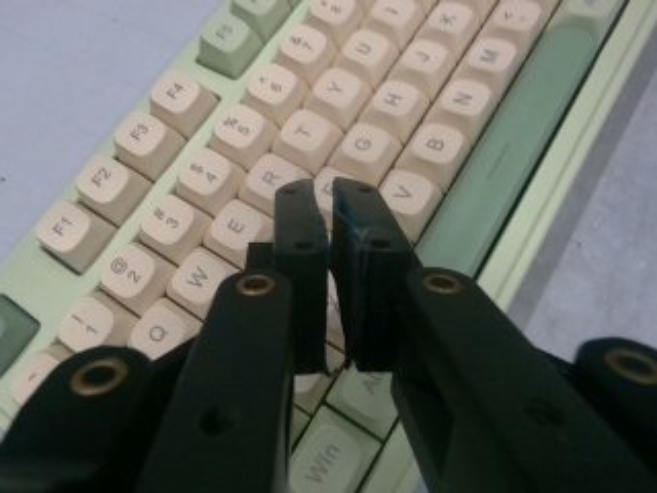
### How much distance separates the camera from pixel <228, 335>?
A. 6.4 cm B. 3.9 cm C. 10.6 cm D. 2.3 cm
A

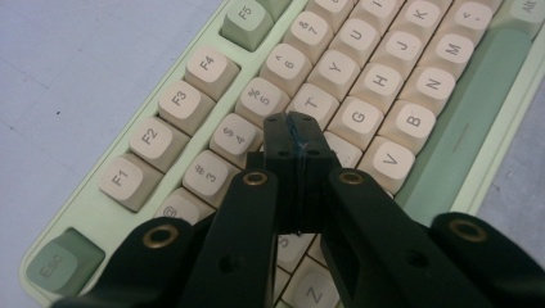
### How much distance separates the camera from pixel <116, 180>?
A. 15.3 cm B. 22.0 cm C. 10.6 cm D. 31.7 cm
C

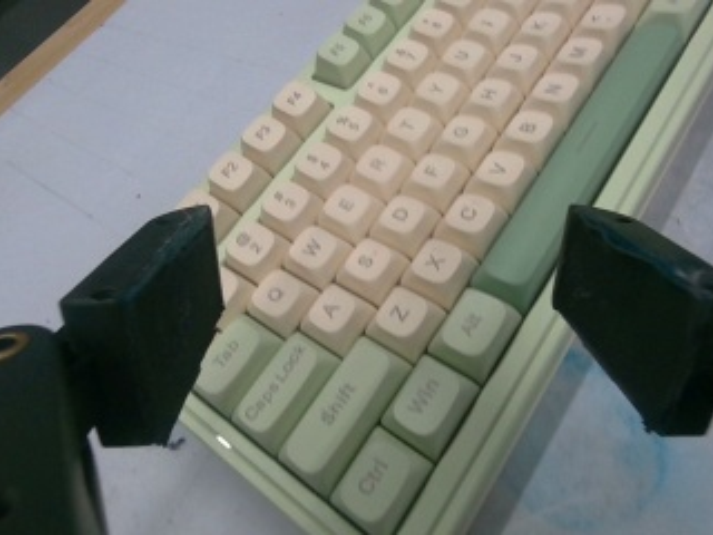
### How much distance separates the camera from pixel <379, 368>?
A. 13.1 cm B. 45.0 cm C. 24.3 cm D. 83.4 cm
A

